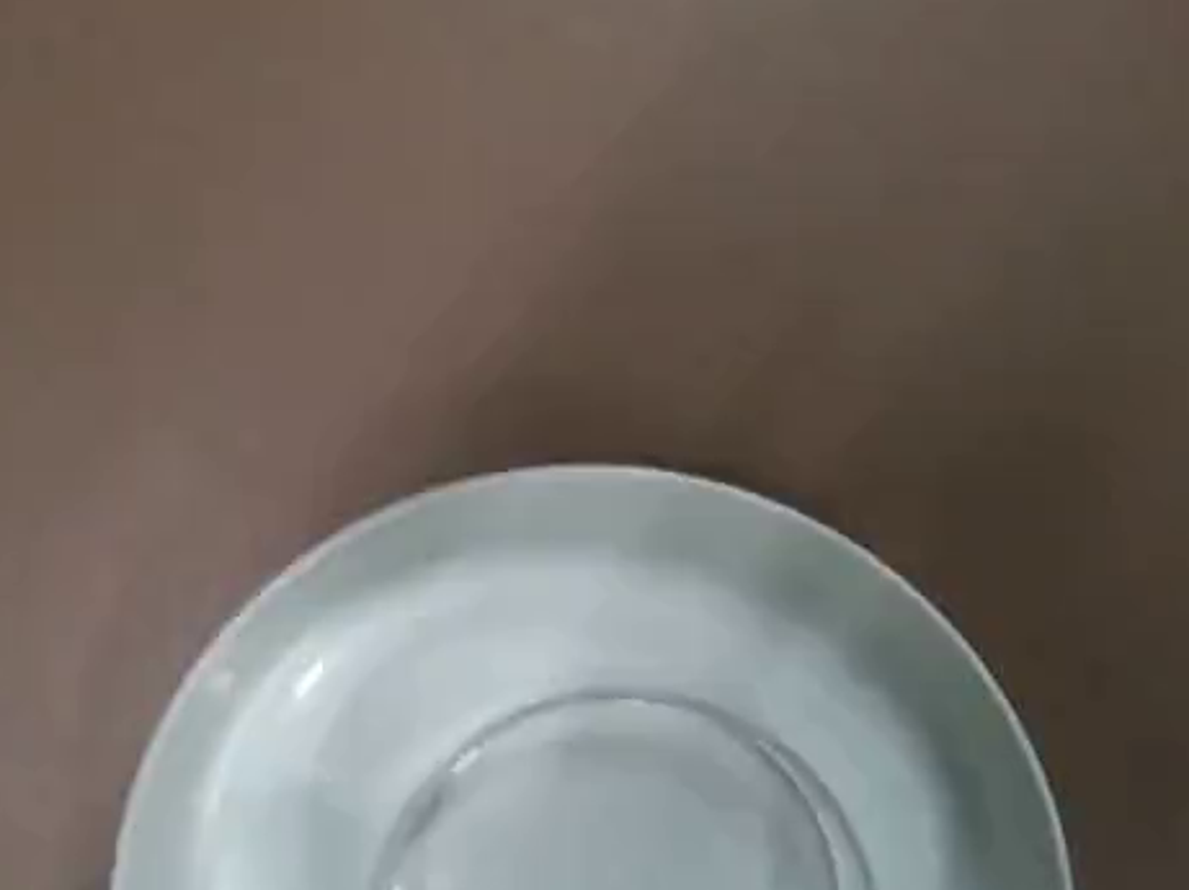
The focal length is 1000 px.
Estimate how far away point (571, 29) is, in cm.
20.4
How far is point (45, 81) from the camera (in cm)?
20.6
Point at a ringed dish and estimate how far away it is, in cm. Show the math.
Location: (591, 831)
Edge pixels: (122, 830), (1058, 830)
Span in pixels = 1058 - 122 = 936 px
Actual span ≈ 18.1 cm
Depth = focal length × actual span / span in pixels = 1000 × 18.1 / 936 = 19.3 cm
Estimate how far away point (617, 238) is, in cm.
20.5
